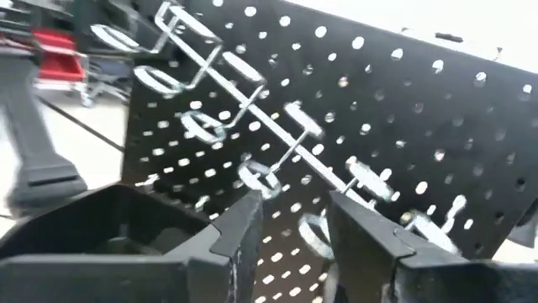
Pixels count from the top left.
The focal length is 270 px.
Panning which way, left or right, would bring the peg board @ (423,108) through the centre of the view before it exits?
Right.

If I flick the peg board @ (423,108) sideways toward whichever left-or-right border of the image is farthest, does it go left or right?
Left.

